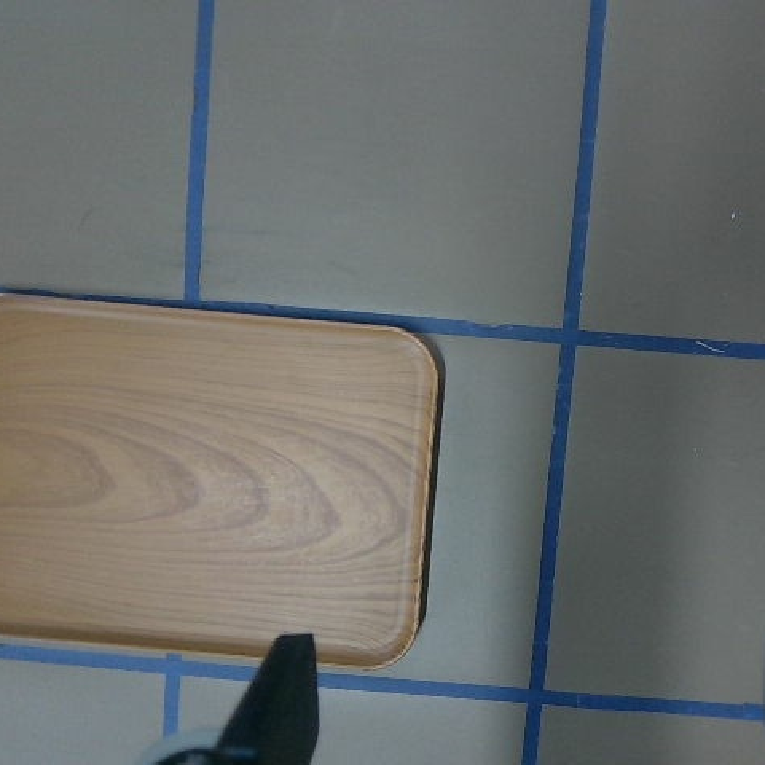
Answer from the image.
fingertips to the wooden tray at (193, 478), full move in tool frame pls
The gripper should go 0.202 metres to the left, 0.040 metres down and 0.320 metres forward.
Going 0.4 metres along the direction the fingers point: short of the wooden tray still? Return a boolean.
false
